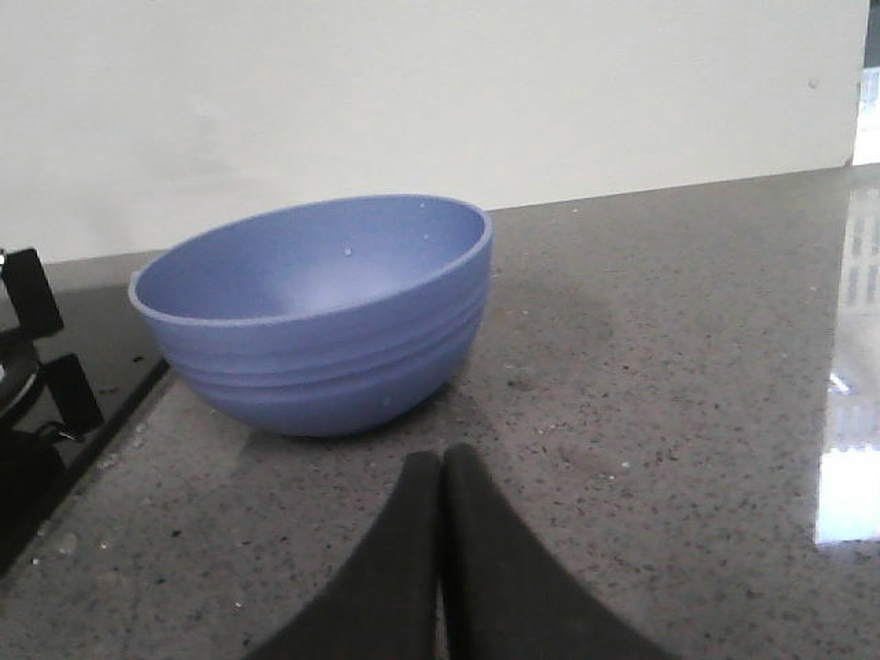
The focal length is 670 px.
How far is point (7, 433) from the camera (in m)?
0.31
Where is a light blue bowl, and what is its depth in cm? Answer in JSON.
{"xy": [319, 316], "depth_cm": 21.4}
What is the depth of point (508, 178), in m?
0.57
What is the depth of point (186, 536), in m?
0.24
